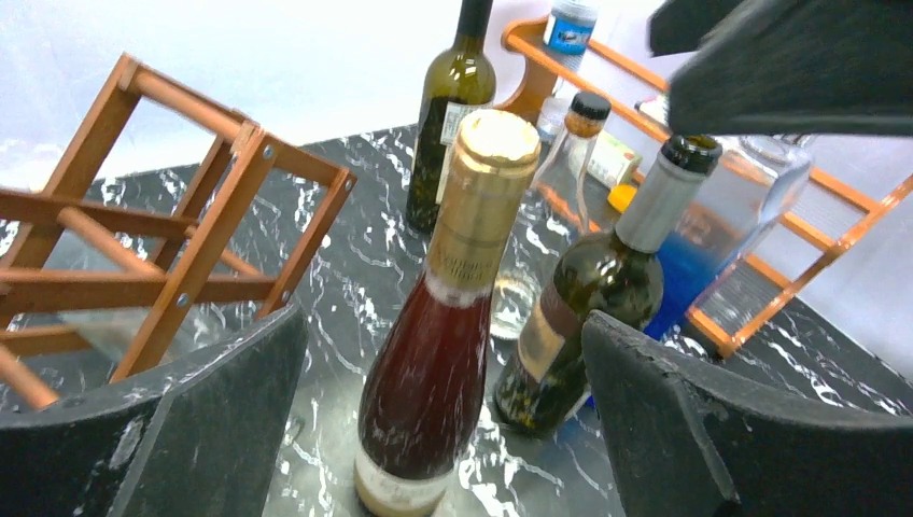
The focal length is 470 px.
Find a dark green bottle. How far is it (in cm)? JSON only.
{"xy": [606, 279], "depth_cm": 29.2}
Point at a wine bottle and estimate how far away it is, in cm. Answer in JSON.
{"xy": [423, 392], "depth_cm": 22.9}
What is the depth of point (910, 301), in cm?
56.9
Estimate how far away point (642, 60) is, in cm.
68.3
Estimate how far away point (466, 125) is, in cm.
15.0
